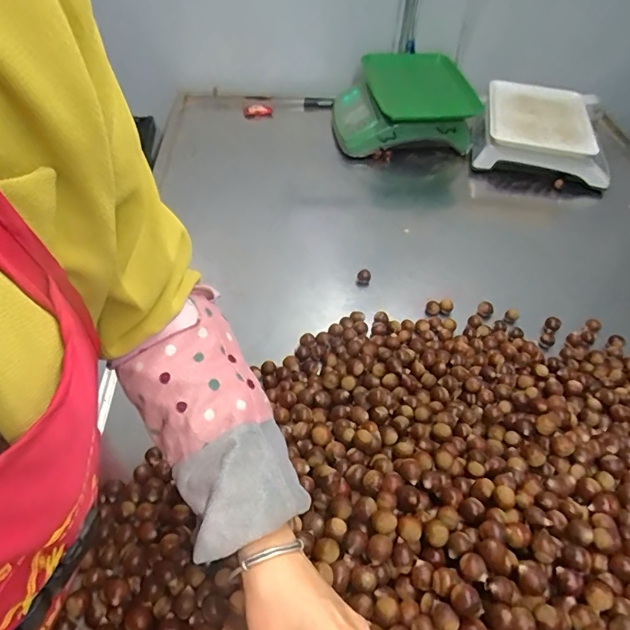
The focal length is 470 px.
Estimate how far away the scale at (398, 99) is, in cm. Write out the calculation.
Edges: (332, 106), (483, 106)
Physical span ≈ 34.5 cm
Apparent span = 483 - 332 = 151 px
Distance = focal length * physical span / apparent span = 470 * 34.5 / 151 = 107.4 cm
